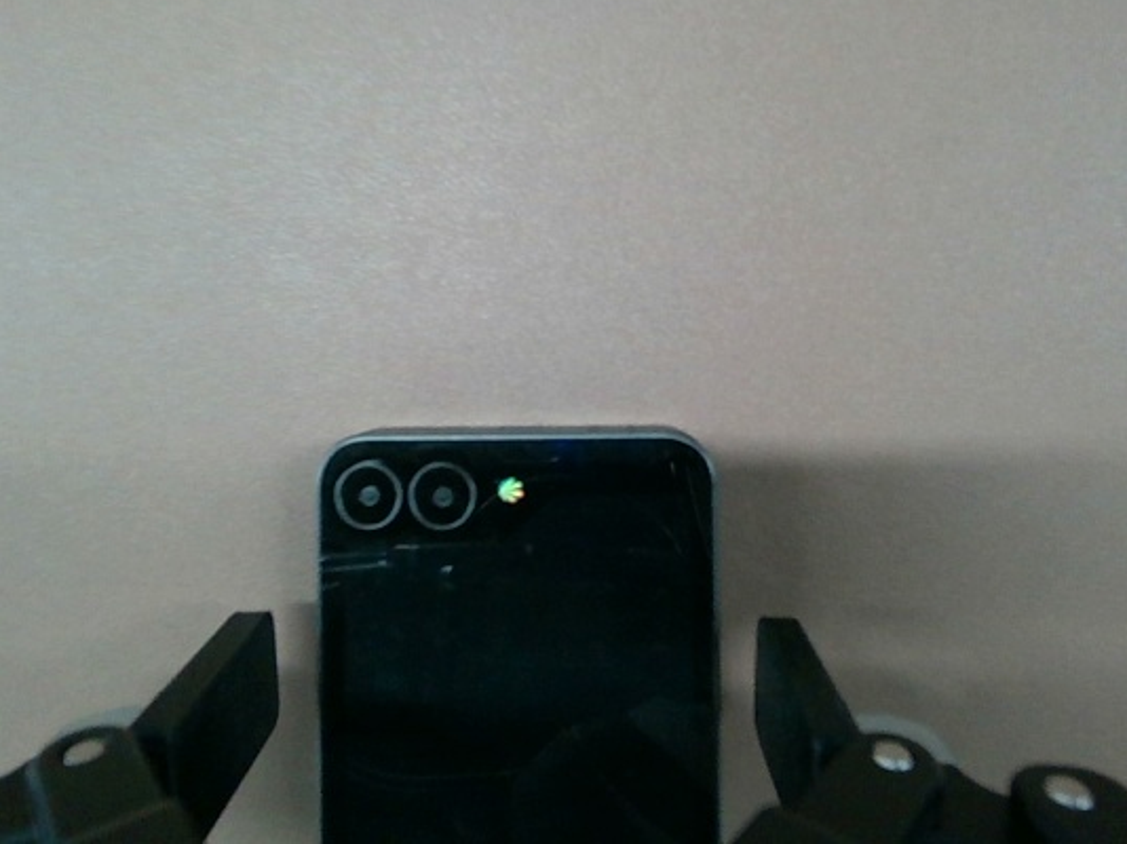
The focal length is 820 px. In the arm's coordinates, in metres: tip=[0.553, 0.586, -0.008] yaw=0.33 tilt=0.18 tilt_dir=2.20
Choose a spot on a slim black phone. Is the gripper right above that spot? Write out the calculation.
Slim black phone: pixel (518, 612)
Going straight down, the gripper lands at: (523, 638)
Offset right in the picture: about 0.001 m
Offset up in the picture: about 0.010 m
Picture right, in the arm's axes = (cos(yaw), sin(yaw)) = (cos(0.33), sin(0.33)) = (0.946, 0.324)
Picture up, in the arm's axes = (-sin(yaw), cos(yaw)) = (-0.324, 0.946)
Move = offset right * picture right + offset up * picture up = 0.001 * (0.946, 0.324) + 0.010 * (-0.324, 0.946) = (-0.002, 0.010) m
Goal = tip + move = (0.553, 0.586) + (-0.002, 0.010) = (0.551, 0.596) m
Length of the move = sqrt((-0.002)^2 + 0.010^2) = 0.010 m
Lined up (within 0.02 m)? 0.010 < 0.02, so yes
